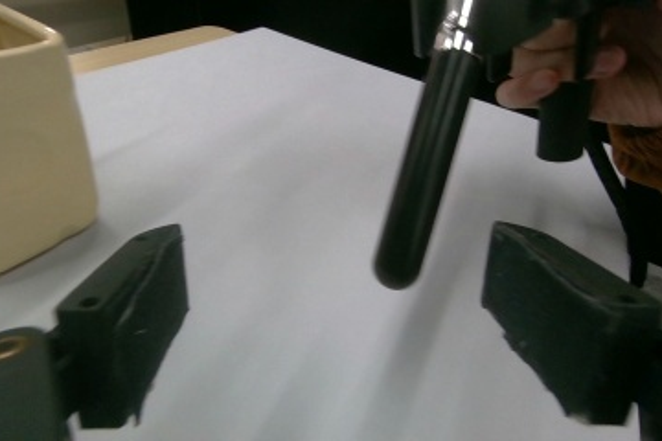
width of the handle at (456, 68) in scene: 1.5cm.
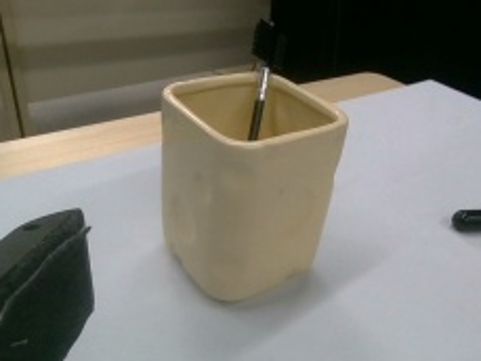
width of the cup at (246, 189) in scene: 9.6cm.
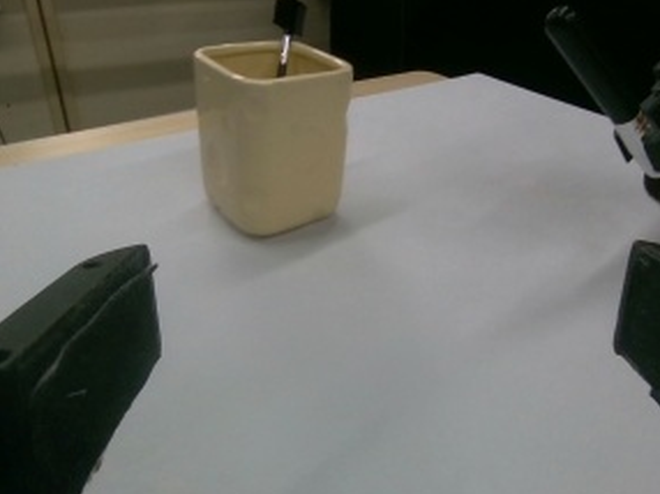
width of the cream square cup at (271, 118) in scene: 9.6cm.
